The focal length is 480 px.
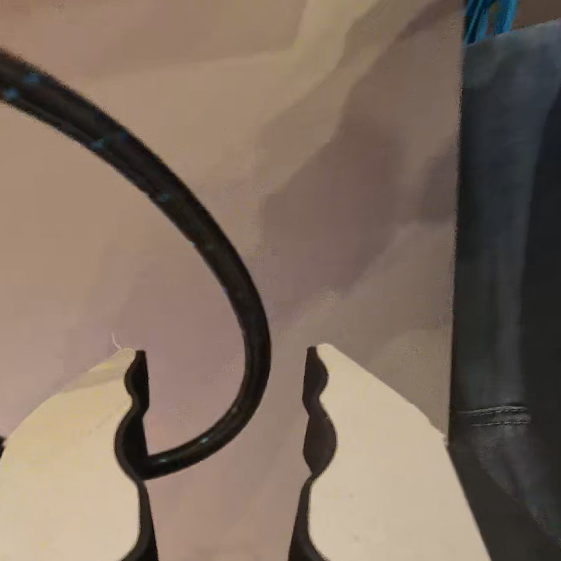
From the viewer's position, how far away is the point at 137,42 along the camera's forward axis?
0.959ft

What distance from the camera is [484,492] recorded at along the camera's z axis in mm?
79

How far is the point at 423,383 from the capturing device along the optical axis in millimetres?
273

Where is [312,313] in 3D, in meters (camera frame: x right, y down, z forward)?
(0.017, 0.023, 0.277)

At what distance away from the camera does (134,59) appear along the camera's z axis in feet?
0.956

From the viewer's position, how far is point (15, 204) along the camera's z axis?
0.283 m

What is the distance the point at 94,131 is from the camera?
0.089m

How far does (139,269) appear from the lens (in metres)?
0.279

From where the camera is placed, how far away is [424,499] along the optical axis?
7.6 centimetres

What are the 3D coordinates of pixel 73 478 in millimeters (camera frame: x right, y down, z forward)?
(-36, 34, 74)

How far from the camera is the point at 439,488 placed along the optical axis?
0.079m
